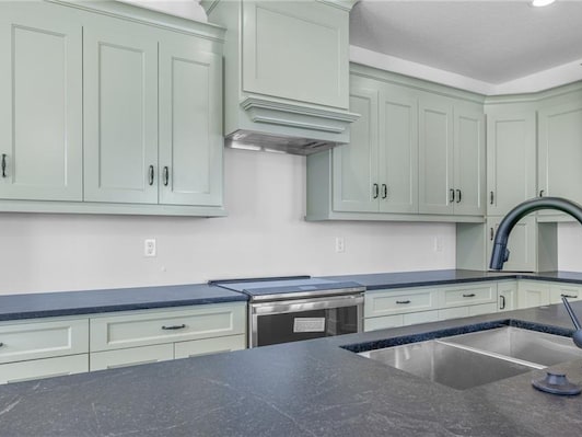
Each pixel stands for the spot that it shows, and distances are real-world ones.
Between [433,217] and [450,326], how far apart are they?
2.35 m

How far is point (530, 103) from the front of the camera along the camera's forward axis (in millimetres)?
3840

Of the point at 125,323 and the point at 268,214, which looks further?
the point at 268,214

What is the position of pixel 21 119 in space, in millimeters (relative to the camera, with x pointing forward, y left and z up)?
(2216, 1272, 465)

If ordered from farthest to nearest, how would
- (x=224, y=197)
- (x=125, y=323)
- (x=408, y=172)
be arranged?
(x=408, y=172), (x=224, y=197), (x=125, y=323)

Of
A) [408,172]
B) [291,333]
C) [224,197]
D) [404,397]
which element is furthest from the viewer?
[408,172]

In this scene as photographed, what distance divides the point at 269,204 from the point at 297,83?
894 mm

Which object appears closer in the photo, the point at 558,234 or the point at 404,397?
the point at 404,397

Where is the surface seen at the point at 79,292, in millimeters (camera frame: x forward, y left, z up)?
(2532, 1146, -403)

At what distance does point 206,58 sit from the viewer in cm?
267

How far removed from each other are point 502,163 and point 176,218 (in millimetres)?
2778

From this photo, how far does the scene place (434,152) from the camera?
12.0 feet

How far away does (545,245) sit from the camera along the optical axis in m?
3.86

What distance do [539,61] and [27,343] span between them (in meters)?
4.17

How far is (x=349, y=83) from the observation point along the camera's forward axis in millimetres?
3191

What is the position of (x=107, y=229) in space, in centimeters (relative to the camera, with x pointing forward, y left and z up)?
(269, 106, -6)

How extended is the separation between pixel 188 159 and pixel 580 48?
10.5 ft

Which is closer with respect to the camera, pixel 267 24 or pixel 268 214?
pixel 267 24

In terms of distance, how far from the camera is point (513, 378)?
945 millimetres

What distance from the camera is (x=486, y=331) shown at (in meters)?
1.48

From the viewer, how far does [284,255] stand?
331 cm

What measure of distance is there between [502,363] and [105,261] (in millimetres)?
2179

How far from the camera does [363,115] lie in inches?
130
